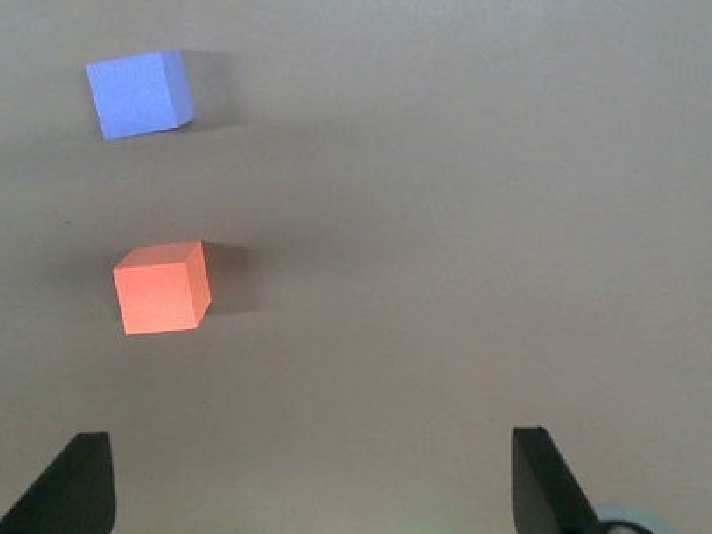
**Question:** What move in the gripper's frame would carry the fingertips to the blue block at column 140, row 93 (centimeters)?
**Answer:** 15.3cm to the left / 9.5cm up / 37.2cm forward.

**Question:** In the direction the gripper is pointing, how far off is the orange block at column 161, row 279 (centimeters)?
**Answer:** 40.4cm.

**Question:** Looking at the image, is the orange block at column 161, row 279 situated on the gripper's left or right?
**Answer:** Left.

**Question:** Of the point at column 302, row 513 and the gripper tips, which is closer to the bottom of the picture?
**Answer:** The point at column 302, row 513.

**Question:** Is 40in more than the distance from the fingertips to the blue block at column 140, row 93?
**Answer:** Yes.

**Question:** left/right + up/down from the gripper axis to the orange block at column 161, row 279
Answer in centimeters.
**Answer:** 15.1cm to the left / 5.9cm down.

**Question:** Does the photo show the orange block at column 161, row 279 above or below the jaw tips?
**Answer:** Above.

